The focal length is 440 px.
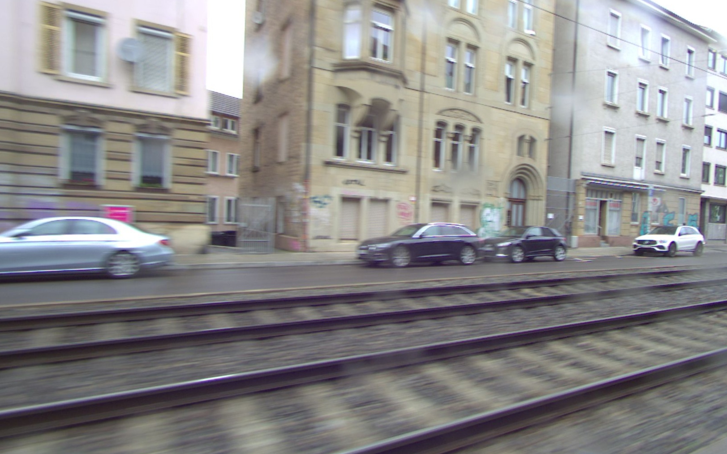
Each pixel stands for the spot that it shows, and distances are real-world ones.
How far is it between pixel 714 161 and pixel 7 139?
4769cm

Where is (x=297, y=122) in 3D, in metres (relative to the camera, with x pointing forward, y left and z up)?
(17.57, 2.61, 3.97)

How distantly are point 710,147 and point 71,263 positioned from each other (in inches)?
1792

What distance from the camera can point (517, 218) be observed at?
23.4 metres

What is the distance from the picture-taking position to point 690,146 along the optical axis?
102ft

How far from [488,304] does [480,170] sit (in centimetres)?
1502

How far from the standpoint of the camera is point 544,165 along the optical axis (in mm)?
23443

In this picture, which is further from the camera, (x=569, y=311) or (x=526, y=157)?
(x=526, y=157)

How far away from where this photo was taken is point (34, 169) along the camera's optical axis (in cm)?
1306

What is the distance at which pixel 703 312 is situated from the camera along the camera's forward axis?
7230mm

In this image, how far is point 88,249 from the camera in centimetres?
1026

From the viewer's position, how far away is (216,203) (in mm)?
33499

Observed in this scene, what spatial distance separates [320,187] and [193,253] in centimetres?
531

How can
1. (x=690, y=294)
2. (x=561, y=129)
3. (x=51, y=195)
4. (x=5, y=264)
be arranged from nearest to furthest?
(x=690, y=294) < (x=5, y=264) < (x=51, y=195) < (x=561, y=129)

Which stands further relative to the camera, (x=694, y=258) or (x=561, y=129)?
(x=561, y=129)

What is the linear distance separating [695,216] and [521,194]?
23.6m

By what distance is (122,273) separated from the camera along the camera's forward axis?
34.7 ft

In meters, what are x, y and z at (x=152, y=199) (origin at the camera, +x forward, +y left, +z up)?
(14.50, 6.79, 0.85)

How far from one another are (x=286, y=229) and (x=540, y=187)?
13.8 m

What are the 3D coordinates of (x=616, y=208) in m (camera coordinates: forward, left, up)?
(27.20, -15.99, 1.14)

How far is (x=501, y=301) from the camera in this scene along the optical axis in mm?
7346

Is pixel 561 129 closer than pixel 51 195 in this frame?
No

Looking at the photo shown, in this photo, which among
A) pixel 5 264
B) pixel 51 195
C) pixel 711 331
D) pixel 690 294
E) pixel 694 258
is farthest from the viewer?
pixel 694 258
